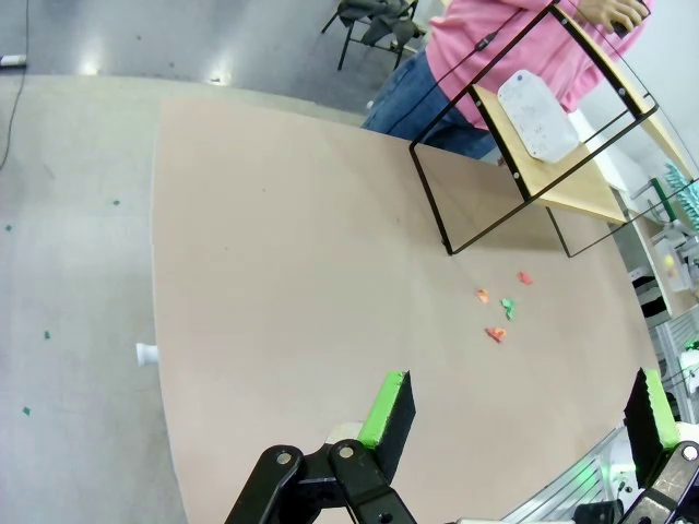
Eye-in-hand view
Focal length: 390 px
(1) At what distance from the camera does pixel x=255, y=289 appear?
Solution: Estimated at 44.8 cm.
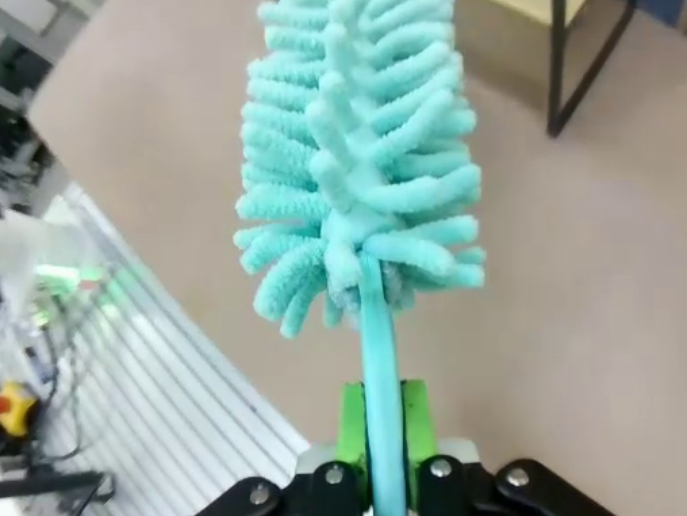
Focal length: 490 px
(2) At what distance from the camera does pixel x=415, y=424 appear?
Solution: Estimated at 12.2 cm.
